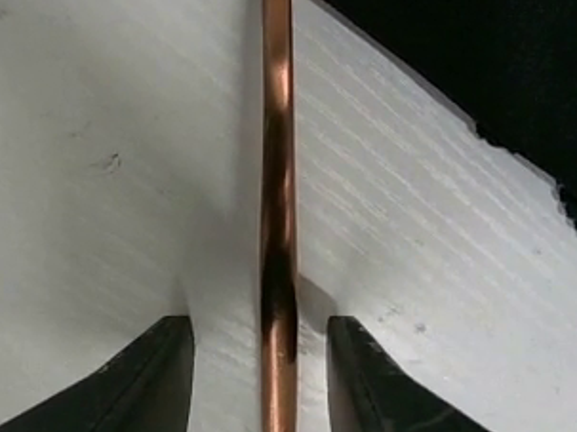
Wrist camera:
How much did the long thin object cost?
I can't tell its price from a photo.

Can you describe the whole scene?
A narrow, shiny copper-colored object lies over a pale surface with faint diagonal lines and a few small dark marks. Two dark gripper fingers come in from the bottom, one on each side of it. The top right corner is black, beyond the pale surface's rough edge.

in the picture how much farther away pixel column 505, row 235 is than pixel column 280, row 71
2.0 cm

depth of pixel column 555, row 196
14.4 cm

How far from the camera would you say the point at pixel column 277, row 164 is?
13.3 cm

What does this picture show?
A slim, shiny copper-colored bar runs from the top to the bottom of the photo over a whitish surface, with two dark gripper fingers at the bottom edge.

